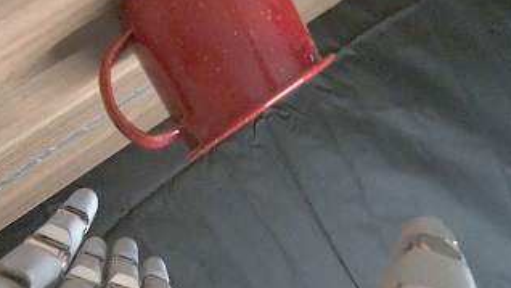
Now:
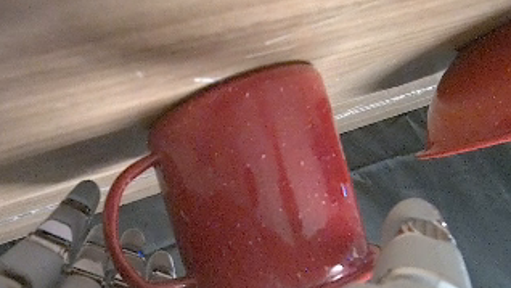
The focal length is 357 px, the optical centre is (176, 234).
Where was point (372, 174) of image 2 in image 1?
[365, 44]
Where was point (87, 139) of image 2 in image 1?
[78, 28]
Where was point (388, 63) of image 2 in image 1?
out of view
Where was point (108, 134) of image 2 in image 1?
[94, 21]
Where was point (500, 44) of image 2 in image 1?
out of view
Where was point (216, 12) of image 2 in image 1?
out of view
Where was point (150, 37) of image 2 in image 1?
out of view
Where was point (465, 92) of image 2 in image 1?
out of view
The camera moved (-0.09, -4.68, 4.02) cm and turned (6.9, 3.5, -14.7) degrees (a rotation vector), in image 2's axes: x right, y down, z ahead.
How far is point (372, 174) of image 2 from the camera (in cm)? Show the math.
In image 1: (365, 44)
Lens distortion: small, but non-square pixels can throw off triangulation
Estimated depth ≈ 69.9 cm
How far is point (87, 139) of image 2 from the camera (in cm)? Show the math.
In image 1: (78, 28)
Lens distortion: small, but non-square pixels can throw off triangulation
Estimated depth ≈ 14.1 cm
